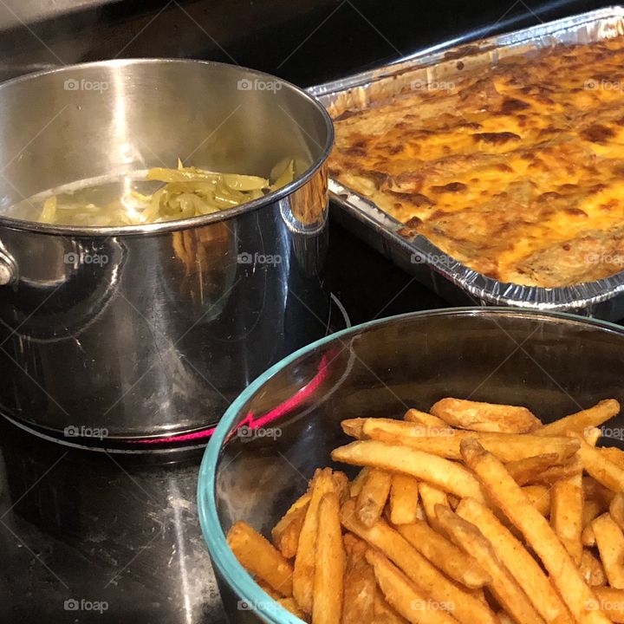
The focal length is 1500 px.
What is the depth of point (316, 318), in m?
0.74
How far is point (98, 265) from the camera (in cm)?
64.1
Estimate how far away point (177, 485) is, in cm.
69.1
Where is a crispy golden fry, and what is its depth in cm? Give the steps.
Location: (456, 436)
Endpoints: (352, 425), (575, 450)
Apparent size = √((575 - 352)² + (450 - 425)²) = 224 px
Real size ≈ 8.5 cm
Depth = focal length · real size / apparent size = 1500 · 8.5 / 224 = 56.9 cm
